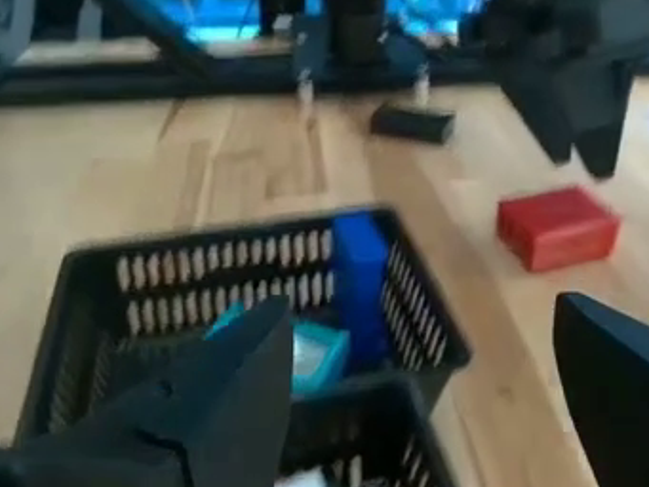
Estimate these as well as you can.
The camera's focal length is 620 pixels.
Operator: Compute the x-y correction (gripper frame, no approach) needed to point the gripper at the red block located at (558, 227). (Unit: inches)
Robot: You'd move 3.5 inches to the right and 2.9 inches down.
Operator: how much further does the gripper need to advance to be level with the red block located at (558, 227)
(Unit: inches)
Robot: 8.7 inches.
